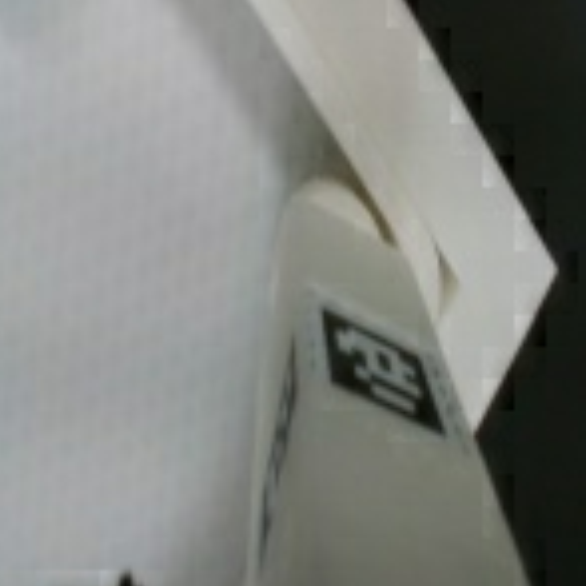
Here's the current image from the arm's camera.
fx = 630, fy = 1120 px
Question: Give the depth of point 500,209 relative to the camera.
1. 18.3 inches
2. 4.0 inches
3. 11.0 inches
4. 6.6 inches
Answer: 4

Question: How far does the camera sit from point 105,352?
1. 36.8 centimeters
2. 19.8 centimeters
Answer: 2

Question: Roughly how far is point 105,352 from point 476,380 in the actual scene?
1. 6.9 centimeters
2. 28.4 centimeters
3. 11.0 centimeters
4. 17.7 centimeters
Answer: 3

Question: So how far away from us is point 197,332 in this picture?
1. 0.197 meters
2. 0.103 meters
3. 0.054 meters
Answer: 1

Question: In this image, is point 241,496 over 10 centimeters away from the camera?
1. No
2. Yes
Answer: 2

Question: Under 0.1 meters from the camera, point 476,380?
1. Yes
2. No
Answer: 2

